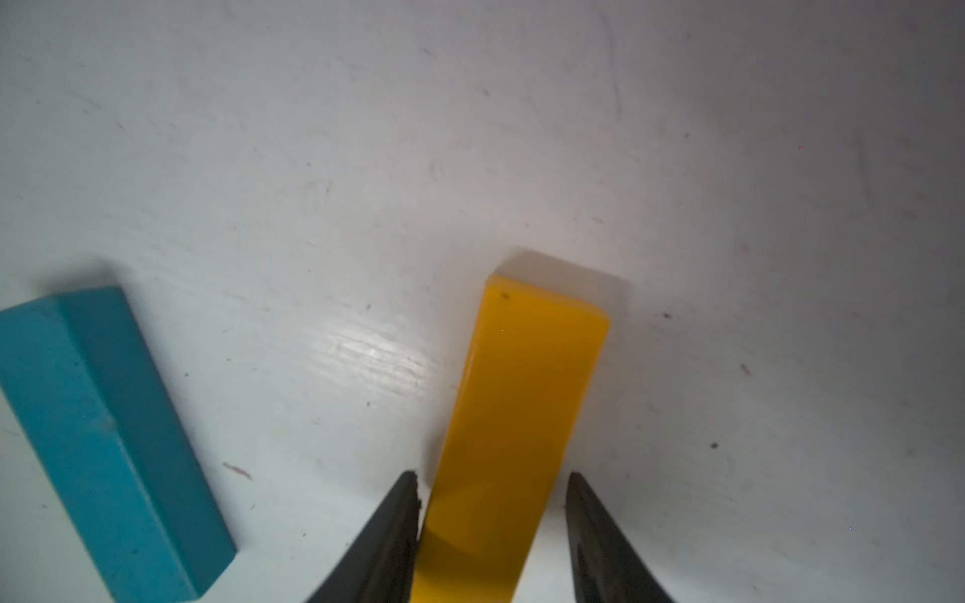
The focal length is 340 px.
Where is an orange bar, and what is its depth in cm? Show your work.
Pixel: (541, 331)
Endpoints: (446, 436), (559, 469)
Size in pixels = √((559 - 446)² + (469 - 436)²) = 118 px
Actual size ≈ 2.8 cm
Depth = focal length · actual size / size in pixels = 340 · 2.8 / 118 = 8.1 cm
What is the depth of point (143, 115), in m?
0.084
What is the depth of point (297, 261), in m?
0.089
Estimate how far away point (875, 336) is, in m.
0.086
